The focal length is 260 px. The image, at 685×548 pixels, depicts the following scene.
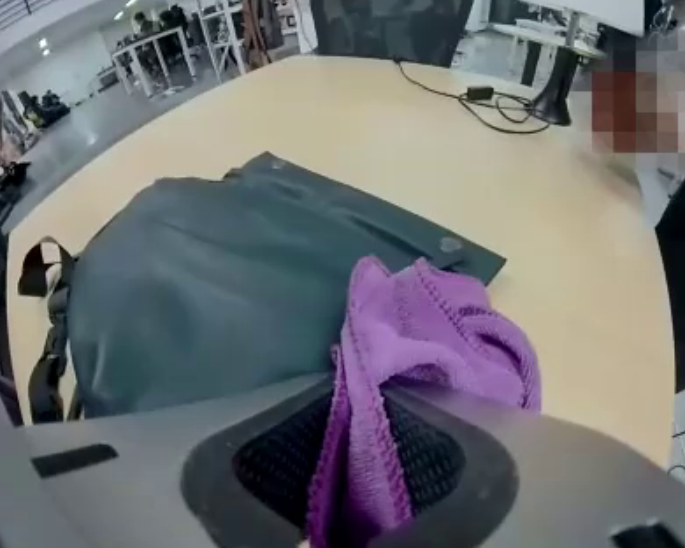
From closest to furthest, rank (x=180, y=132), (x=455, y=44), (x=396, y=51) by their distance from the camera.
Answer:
(x=180, y=132) → (x=455, y=44) → (x=396, y=51)

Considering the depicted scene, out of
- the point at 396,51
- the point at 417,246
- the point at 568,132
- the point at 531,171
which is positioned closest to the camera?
the point at 417,246

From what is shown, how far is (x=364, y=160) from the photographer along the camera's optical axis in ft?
1.042

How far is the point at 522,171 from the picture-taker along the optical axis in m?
0.283

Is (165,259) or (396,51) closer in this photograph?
(165,259)

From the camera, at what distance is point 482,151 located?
1.028 feet

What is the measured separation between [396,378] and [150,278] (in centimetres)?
16.7

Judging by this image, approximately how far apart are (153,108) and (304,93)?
11.353 feet

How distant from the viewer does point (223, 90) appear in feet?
1.985

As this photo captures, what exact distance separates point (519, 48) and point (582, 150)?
4.165 meters

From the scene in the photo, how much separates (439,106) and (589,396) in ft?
1.573

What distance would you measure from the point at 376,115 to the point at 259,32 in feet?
6.306

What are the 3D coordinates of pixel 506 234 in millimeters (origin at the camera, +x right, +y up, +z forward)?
(160, 36, 229)

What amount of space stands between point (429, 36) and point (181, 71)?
4.740 m

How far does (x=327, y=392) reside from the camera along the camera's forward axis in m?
0.097

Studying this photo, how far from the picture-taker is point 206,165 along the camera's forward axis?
35.7 cm

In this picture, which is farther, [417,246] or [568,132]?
[568,132]

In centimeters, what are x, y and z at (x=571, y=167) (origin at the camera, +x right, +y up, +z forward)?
(32.6, 14.6, 28.2)

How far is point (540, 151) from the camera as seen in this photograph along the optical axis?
12.07 inches

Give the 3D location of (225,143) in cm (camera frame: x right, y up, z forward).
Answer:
(-19.9, 21.5, 39.4)

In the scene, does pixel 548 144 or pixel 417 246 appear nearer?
pixel 417 246

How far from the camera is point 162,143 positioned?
17.42 inches

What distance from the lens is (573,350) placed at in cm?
16.2
